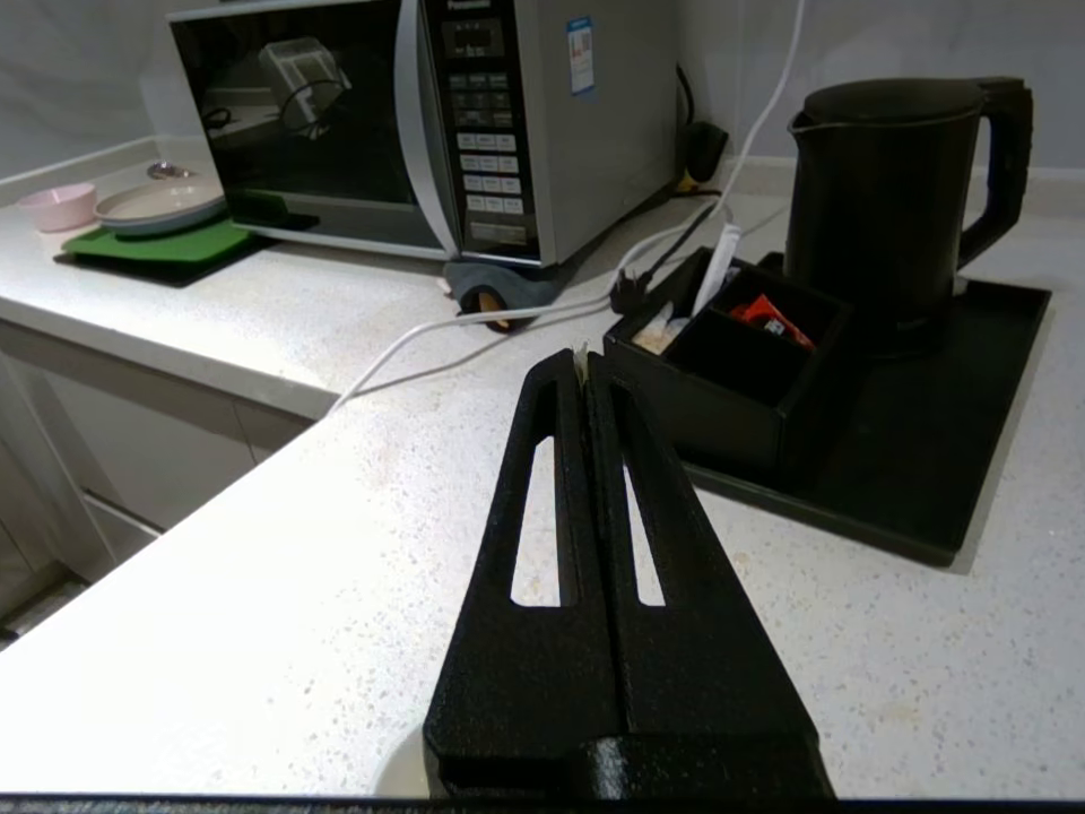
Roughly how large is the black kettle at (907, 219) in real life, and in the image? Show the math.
True span: about 19.5 cm
Opposite edges: (903, 351), (912, 79)
Span in pixels = sqrt((912 - 903)^2 + (351 - 79)^2) = 272 px
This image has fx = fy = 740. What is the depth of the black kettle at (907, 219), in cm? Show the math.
Distance from the camera = focal length * true span / span in pixels = 740 * 19.5 / 272 = 53.1 cm
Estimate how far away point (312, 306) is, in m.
0.784
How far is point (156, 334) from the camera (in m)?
0.780
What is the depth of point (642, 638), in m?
0.077
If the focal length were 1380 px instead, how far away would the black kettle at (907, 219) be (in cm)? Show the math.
Distance from the camera = focal length * true span / span in pixels = 1380 * 19.5 / 272 = 98.9 cm
